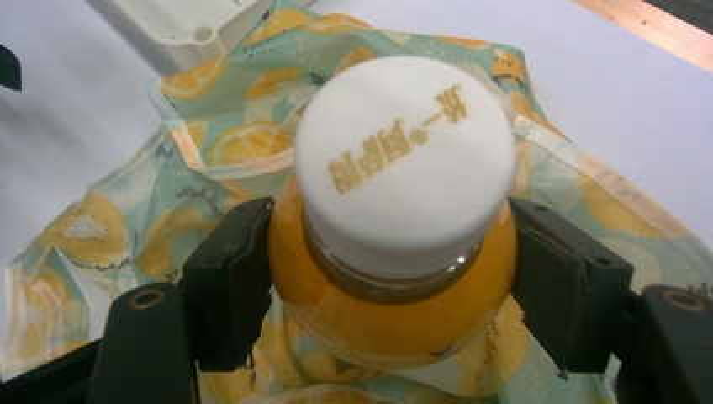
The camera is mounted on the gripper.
> Tell me the distance between the point at (113, 59) and the fruit-print cloth bag seen at (126, 228). Answer in centimetres. A rough figure will do. Return JSON.
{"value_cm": 15}
> the depth at the orange juice bottle seen at (396, 295)? Answer in centimetres. A rough figure will do. Return JSON.
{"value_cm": 7}
> which of the fruit-print cloth bag seen at (126, 228) and the white cap seen at (406, 159) does the camera see from farther away
Return JSON.
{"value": "fruit-print cloth bag"}
> Distance from camera: which is greater, the point at (325, 310) or the point at (64, 196)? Return JSON.
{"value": "point at (64, 196)"}
> how far away is the point at (665, 128) from the camera in this shot
Answer in centimetres. A rough figure will do. Return JSON.
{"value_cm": 23}
> quick q: the point at (113, 59) farther from cam than the point at (242, 217)? Return JSON.
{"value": true}
> Kindly provide the distance between the point at (242, 217) and the white cap seen at (406, 159). Answer in centimetres. A rough figure will do. Return JSON.
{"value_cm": 5}
> Judge whether the point at (636, 162) lies more than 10 cm away from the camera. Return JSON.
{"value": true}
